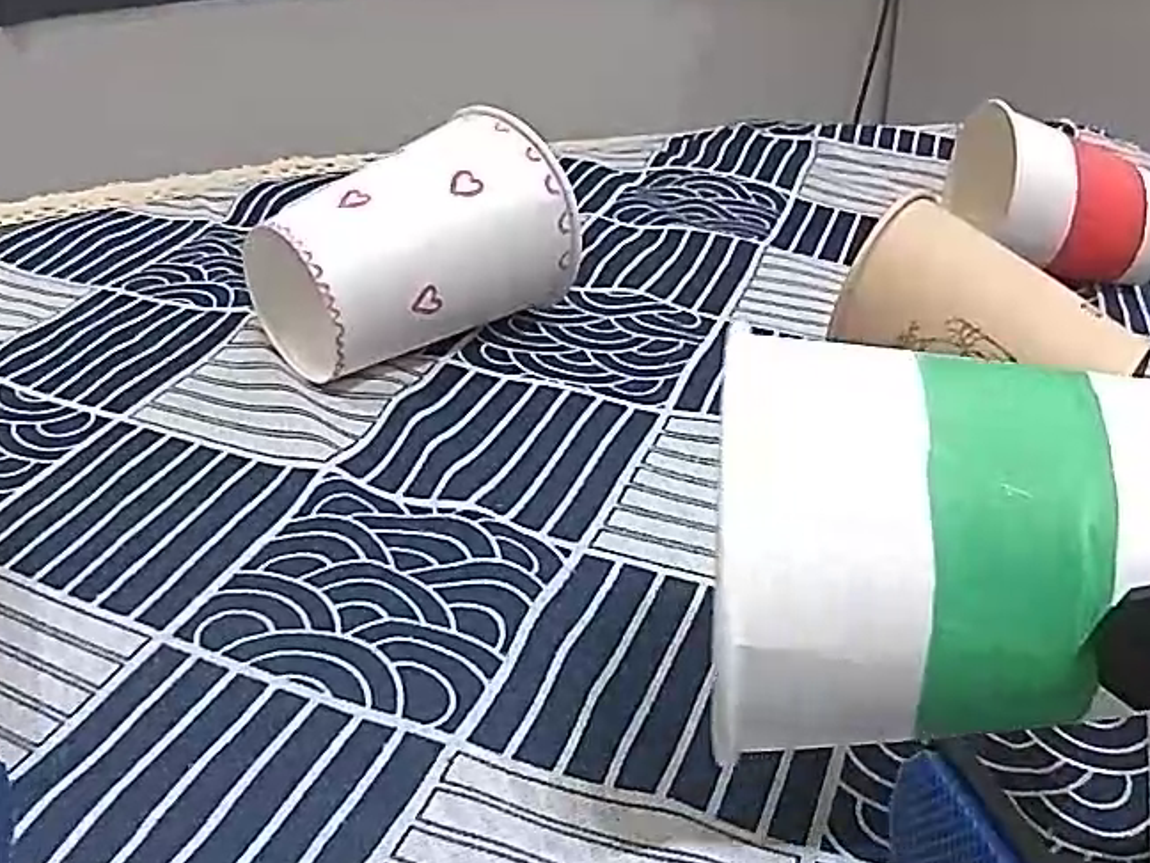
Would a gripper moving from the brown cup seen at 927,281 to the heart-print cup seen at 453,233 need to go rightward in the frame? no
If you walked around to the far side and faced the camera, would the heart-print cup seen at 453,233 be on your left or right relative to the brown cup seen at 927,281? right
